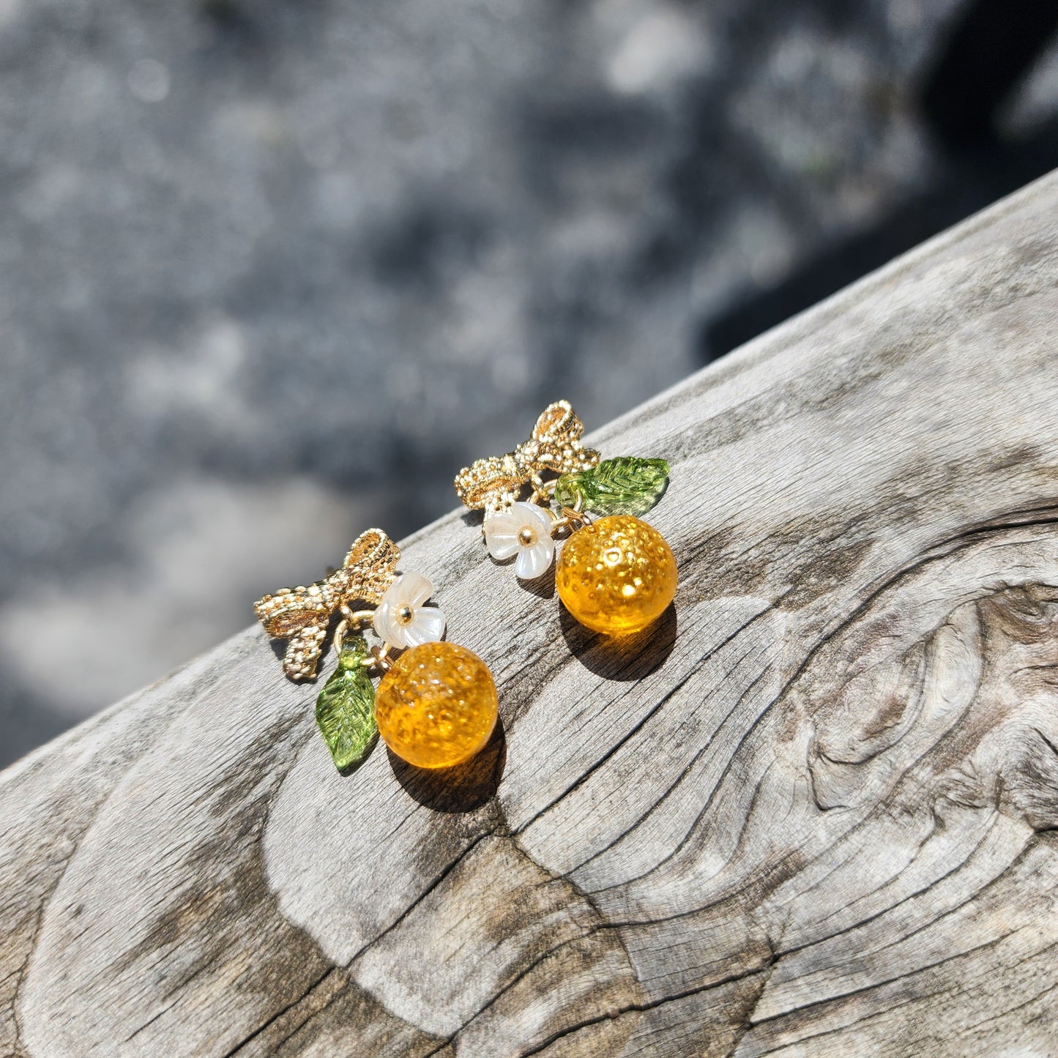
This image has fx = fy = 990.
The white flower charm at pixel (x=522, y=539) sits 4.0 inches from the camera.
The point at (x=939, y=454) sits 3.9 inches from the camera.
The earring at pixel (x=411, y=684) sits 3.5 inches from the camera.
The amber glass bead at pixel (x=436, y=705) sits 3.4 inches from the camera.
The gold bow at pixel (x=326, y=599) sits 3.9 inches from the camera.
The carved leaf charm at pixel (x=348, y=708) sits 3.7 inches from the camera.
